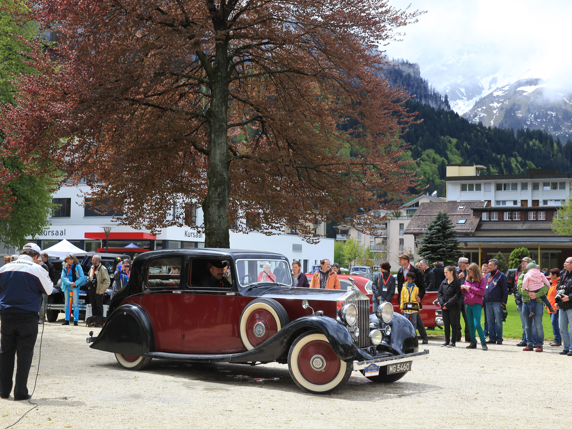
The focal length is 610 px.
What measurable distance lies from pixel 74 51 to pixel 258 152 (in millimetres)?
4797

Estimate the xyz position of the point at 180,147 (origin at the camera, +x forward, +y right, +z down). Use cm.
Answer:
(1517, -262, -165)

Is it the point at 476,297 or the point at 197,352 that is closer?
the point at 197,352

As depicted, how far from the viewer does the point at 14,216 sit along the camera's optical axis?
27827 millimetres

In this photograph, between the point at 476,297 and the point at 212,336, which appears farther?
the point at 476,297

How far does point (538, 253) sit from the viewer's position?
49674 mm

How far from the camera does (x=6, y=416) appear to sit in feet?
20.1

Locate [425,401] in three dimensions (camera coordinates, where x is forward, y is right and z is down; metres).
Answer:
(7.21, 1.66, 2.23)

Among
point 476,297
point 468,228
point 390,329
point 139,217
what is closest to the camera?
point 390,329

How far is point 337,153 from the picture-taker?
54.2 ft

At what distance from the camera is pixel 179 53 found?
1290cm

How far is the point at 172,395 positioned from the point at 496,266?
865 centimetres

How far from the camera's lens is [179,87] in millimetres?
15674

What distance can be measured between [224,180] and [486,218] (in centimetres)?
6428

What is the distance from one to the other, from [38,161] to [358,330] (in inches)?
391

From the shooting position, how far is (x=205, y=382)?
839 cm

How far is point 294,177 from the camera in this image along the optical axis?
15.1 metres

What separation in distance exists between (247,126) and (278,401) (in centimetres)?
1405

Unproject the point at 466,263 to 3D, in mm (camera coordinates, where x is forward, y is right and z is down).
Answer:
(14633, 4376, 1177)

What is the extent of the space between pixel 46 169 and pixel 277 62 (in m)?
6.14

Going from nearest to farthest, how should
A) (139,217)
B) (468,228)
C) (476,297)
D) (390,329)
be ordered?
(390,329)
(476,297)
(139,217)
(468,228)

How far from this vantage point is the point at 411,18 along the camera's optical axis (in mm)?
15145

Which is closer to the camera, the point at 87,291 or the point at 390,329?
the point at 390,329
